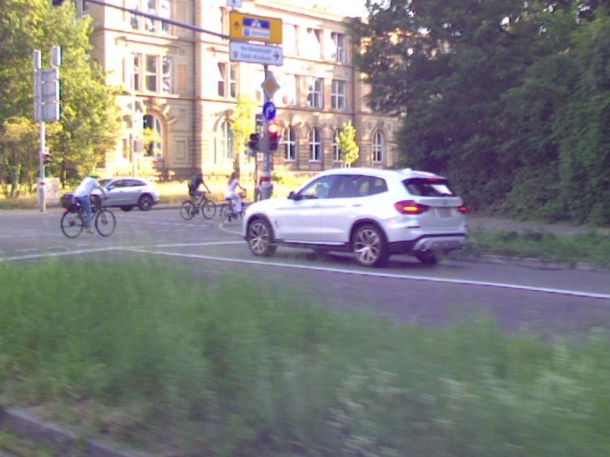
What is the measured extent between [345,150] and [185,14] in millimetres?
16224

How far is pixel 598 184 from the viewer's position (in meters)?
21.3

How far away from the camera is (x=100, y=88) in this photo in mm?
59716

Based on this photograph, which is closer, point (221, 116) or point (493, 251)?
point (493, 251)

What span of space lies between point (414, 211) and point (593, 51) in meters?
11.1

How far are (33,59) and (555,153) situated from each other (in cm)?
2905

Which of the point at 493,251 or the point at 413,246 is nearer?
the point at 413,246

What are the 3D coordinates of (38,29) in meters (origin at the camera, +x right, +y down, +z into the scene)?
(-17.15, -12.49, 53.78)

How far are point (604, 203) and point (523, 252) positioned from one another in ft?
23.9

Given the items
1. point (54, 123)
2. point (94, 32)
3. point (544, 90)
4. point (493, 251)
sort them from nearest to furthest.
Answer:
point (493, 251), point (544, 90), point (54, 123), point (94, 32)

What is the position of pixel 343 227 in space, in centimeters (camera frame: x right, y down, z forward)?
(68, -3, 1453)

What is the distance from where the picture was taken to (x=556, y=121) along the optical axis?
24994 mm

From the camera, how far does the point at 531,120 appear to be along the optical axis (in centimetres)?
2670

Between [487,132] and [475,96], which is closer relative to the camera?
[475,96]

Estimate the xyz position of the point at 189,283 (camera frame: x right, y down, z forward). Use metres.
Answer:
(-0.90, 0.41, 6.60)

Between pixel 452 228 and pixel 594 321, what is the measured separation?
5569 mm

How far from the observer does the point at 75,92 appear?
48.9 m

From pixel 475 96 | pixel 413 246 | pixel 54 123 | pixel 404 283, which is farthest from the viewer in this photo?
pixel 54 123

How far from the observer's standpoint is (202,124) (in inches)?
2555

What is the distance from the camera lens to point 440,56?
2532cm

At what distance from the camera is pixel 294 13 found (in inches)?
2869

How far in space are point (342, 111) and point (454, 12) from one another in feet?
178

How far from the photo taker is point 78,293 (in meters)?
7.96
